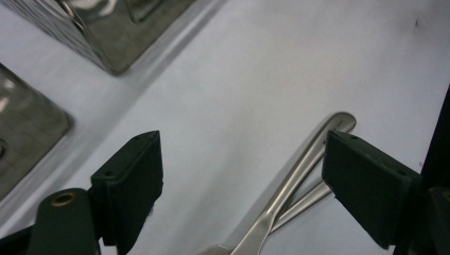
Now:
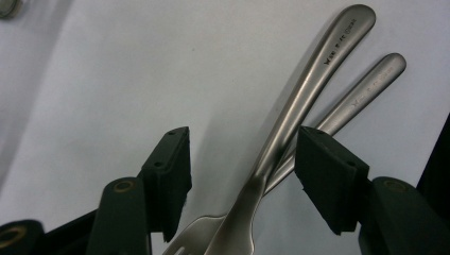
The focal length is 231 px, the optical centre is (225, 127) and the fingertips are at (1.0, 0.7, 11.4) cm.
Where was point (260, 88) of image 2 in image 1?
[275, 152]
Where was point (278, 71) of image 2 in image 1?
[289, 143]
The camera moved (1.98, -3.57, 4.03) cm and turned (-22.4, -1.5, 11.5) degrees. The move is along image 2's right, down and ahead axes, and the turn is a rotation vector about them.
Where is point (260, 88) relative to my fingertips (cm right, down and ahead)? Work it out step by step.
Match in image 1: (275, 152)
Lens distortion: small
Corrected for the turn = (275, 152) rotated by (22.4, 1.5, -11.5) degrees = (279, 48)
Shift in y = 48 - 88 = -40 px
Pixels from centre = 48 - 127 = -79 px
Depth = (focal length · move down - pixels from centre · move ahead) / shift = (231 · (-3.57) - (-79) · 4.03) / (-40) = (-824.67 - (-318.37)) / (-40) = -506.3 / (-40) = 12.7 cm
Right of the camera = (x - centre x) · depth / focal length = (260 - 225) · 12.7 / 231 = 1.9 cm
Down from the camera = (y - centre y) · depth / focal length = (88 - 127) · 12.7 / 231 = -2.1 cm
Offset = (right, down, depth) - fingertips = (1.9, -2.1, 12.7) - (1.0, 0.7, 11.4) = (0.9, -2.8, 1.3) cm
Between the fingers? no
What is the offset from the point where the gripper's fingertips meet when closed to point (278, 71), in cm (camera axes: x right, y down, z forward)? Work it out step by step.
Match in image 1: (289, 143)
Lens distortion: small
Corrected for the turn = (289, 143) rotated by (22.4, 1.5, -11.5) degrees = (292, 35)
Shift in y = 35 - 71 = -36 px
Pixels from centre = 35 - 127 = -92 px
Depth = (focal length · move down - pixels from centre · move ahead) / shift = (231 · (-3.57) - (-92) · 4.03) / (-36) = (-824.67 - (-370.76)) / (-36) = -453.91 / (-36) = 12.6 cm
Right of the camera = (x - centre x) · depth / focal length = (278 - 225) · 12.6 / 231 = 2.9 cm
Down from the camera = (y - centre y) · depth / focal length = (71 - 127) · 12.6 / 231 = -3.1 cm
Offset = (right, down, depth) - fingertips = (2.9, -3.1, 12.6) - (1.0, 0.7, 11.4) = (1.9, -3.8, 1.2) cm
Between the fingers? no
